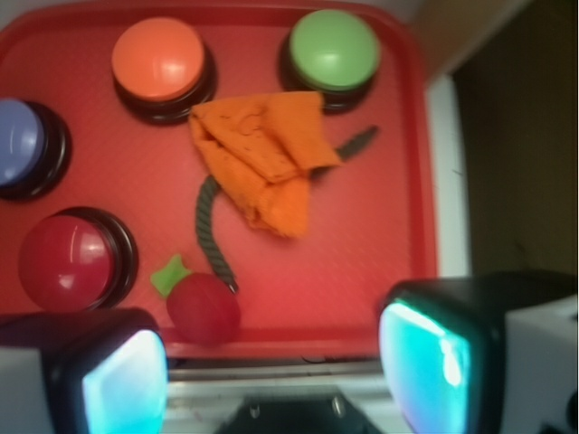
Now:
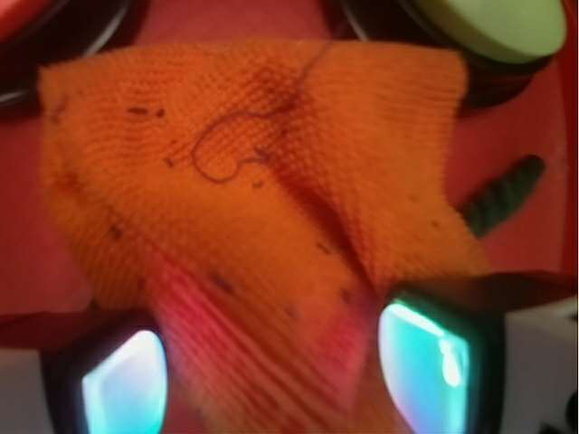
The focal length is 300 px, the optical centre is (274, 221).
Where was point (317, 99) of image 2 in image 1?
[272, 108]
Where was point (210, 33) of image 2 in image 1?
[239, 94]
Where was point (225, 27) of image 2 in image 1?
[245, 91]
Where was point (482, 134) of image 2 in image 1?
[351, 120]
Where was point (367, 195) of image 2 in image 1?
[287, 134]
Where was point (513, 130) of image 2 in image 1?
[366, 117]
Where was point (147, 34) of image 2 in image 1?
[217, 96]
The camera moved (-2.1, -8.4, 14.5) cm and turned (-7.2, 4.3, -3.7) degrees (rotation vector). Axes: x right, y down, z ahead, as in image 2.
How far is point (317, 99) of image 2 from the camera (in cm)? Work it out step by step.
In image 1: (272, 108)
Lens distortion: small
Without the rotation = (272, 108) rotated by (7.2, -4.3, 3.7) degrees = (258, 62)
Shift in x = 258 - 317 = -59 px
Pixels from centre = 258 - 274 = -16 px
Depth = (focal length · move right - pixels from centre · move ahead) / shift = (300 · (-2.1) - (-16) · 14.5) / (-59) = (-630 - (-232)) / (-59) = -398 / (-59) = 6.7 cm
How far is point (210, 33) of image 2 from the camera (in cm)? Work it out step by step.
In image 1: (239, 94)
Lens distortion: too large to triangulate
Depth ≈ 8.9 cm
